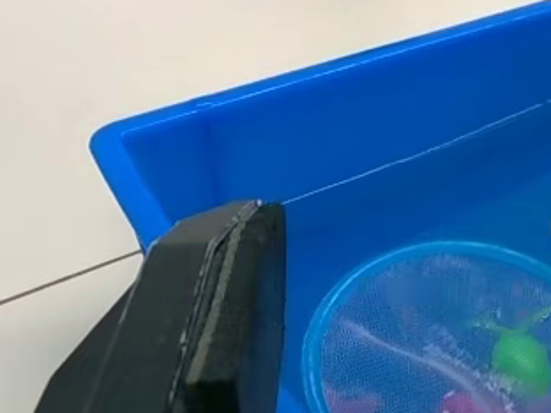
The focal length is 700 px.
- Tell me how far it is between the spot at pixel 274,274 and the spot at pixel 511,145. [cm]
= 27.2
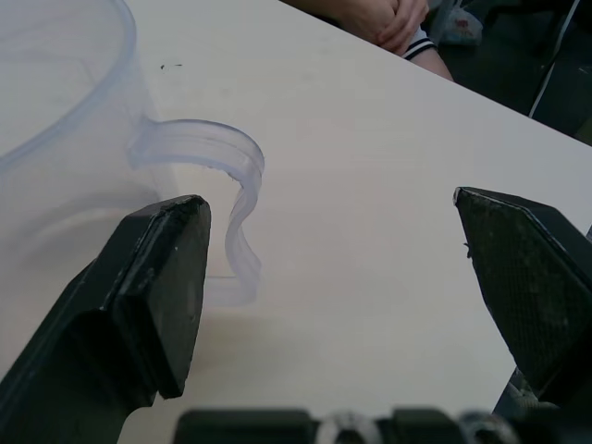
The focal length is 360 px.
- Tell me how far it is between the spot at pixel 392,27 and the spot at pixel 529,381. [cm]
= 60.8
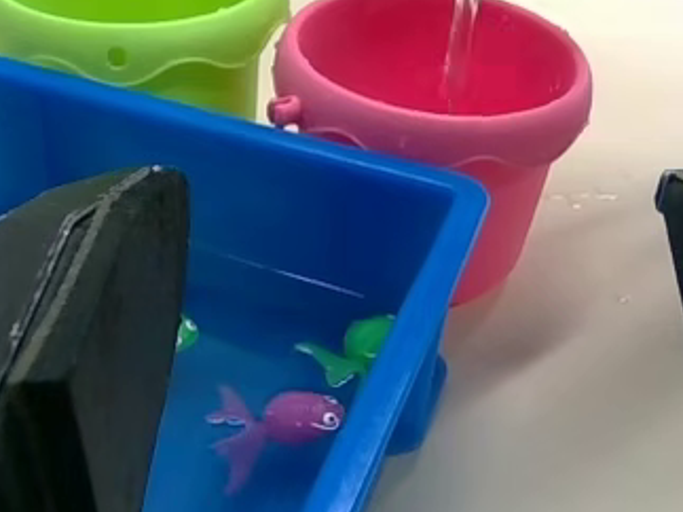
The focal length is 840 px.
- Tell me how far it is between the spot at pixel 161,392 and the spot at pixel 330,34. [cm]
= 27.2
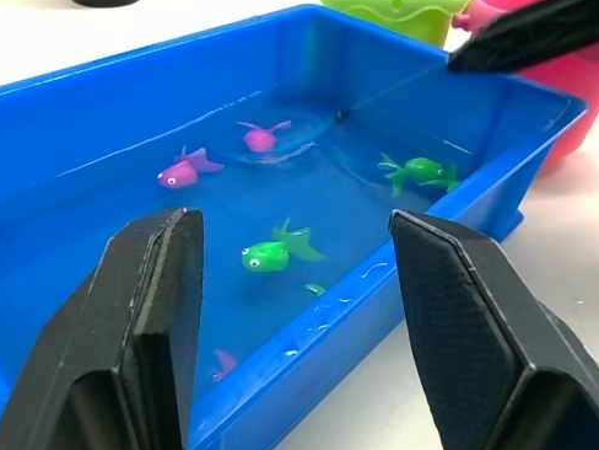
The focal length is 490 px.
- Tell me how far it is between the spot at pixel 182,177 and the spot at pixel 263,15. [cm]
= 12.8
